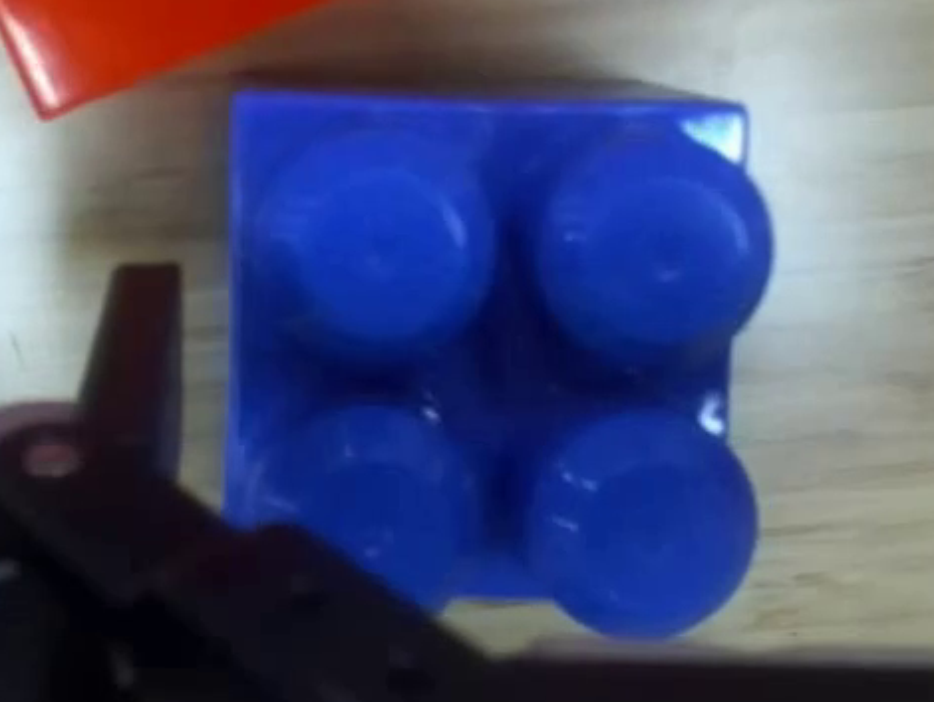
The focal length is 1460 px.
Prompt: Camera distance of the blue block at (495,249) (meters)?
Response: I'd say 0.162 m.

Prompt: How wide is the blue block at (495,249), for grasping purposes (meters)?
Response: 0.059 m, roughly.

